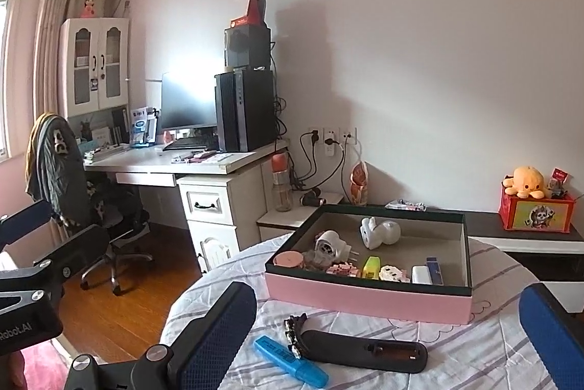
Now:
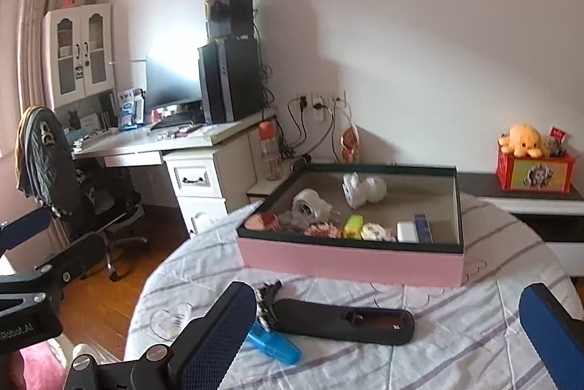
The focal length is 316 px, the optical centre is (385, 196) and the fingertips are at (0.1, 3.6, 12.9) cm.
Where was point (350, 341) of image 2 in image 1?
[371, 369]
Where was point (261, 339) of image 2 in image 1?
[292, 365]
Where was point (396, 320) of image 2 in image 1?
[412, 352]
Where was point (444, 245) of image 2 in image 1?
[453, 288]
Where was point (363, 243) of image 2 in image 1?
[381, 283]
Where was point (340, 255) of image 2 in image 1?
[360, 292]
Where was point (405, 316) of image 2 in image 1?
[419, 348]
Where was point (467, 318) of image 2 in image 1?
[473, 351]
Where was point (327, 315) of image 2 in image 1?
[350, 346]
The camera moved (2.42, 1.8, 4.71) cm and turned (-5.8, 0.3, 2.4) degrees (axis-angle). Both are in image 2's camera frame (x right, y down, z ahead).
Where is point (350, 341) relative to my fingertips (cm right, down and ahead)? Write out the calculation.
In image 1: (371, 369)
Lens distortion: too large to triangulate
Depth by eye ≈ 27.9 cm
Right of the camera ≈ -3.4 cm
Down from the camera ≈ 13.9 cm
From the fingertips = (right, down, depth) - fingertips = (-3.4, 13.9, 27.9) - (0.1, 3.6, 12.9) = (-3.5, 10.3, 15.0) cm
Between the fingers? no
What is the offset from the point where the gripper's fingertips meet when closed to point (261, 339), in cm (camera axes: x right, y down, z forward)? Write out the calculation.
In image 1: (292, 365)
Lens distortion: too large to triangulate
Depth by eye ≈ 26.2 cm
Right of the camera ≈ -11.7 cm
Down from the camera ≈ 13.6 cm
From the fingertips = (right, down, depth) - fingertips = (-11.7, 13.6, 26.2) - (0.1, 3.6, 12.9) = (-11.8, 10.0, 13.3) cm
Between the fingers? no
